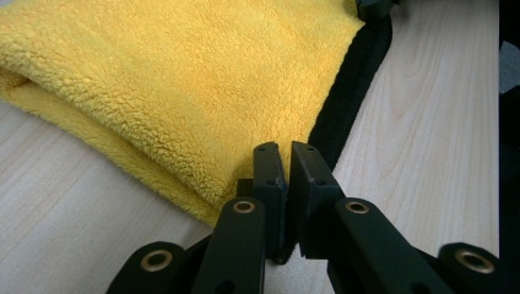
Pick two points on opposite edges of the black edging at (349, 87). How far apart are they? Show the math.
True span ≈ 2.0 cm
Edges: (335, 81), (365, 95)
Span in pixels = √((365 − 335)² + (95 − 81)²) = 33 px
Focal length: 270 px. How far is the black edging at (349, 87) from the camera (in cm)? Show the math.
Distance = focal length × true span / span in pixels = 270 × 2.0 / 33 = 16.4 cm
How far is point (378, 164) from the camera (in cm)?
14.1
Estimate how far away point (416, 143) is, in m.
0.152
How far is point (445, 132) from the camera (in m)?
0.161
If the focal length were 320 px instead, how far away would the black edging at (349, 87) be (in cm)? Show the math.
Distance = focal length × true span / span in pixels = 320 × 2.0 / 33 = 19.4 cm
